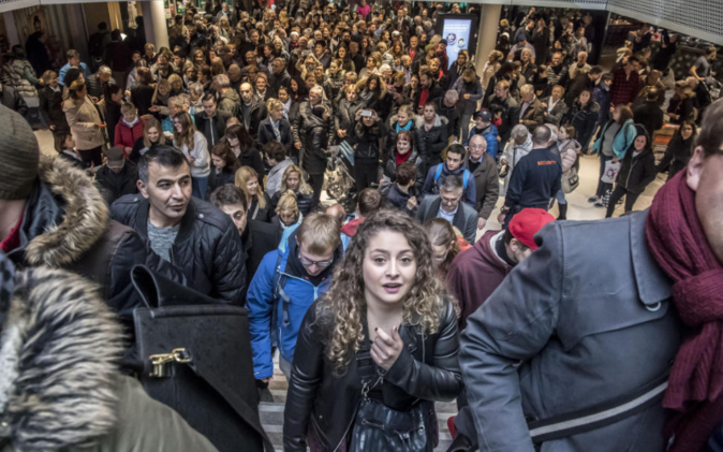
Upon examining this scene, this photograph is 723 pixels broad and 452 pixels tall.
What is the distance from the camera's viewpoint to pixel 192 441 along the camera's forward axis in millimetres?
1059

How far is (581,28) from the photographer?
16.7m

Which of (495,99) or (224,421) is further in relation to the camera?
(495,99)

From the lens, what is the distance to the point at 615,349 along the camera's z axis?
50.8 inches

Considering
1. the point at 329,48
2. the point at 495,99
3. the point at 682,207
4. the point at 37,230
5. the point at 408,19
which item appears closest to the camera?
the point at 682,207

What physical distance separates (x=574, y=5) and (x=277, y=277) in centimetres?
666

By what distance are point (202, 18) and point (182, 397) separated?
1869 cm

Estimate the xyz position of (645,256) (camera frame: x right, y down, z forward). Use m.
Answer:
(0.70, 0.07, 1.28)

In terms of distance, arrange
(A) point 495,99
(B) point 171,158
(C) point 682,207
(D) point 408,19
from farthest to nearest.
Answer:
(D) point 408,19 → (A) point 495,99 → (B) point 171,158 → (C) point 682,207

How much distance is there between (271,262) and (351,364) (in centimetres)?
128

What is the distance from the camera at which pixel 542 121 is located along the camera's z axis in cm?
918

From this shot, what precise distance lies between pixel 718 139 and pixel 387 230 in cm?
135

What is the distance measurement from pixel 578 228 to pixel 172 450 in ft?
3.48

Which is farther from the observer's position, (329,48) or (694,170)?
(329,48)

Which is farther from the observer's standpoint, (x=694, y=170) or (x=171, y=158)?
(x=171, y=158)

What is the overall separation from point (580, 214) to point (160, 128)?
6.61 metres

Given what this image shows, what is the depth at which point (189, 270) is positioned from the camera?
3123mm

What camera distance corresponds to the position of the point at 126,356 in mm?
1196

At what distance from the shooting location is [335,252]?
3256mm

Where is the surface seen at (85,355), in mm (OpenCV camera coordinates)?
(-484, 227, 913)

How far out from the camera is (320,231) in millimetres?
3062

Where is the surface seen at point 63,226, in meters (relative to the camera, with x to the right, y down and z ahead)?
(-0.90, 0.00, 1.58)

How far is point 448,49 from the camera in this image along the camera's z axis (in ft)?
47.2
